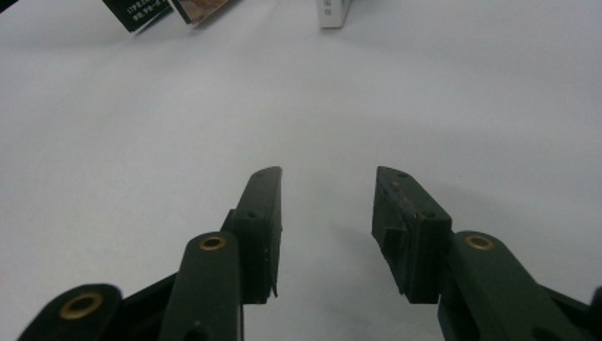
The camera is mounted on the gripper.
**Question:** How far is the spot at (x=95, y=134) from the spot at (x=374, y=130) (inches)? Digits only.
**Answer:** 7.6

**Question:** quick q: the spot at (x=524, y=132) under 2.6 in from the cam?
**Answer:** No.

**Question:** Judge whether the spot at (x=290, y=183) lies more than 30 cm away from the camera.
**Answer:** No.

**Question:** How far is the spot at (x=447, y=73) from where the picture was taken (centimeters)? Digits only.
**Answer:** 17.1

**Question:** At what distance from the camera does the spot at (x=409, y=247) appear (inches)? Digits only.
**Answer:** 3.0

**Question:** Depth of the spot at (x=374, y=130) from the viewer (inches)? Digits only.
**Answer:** 6.3

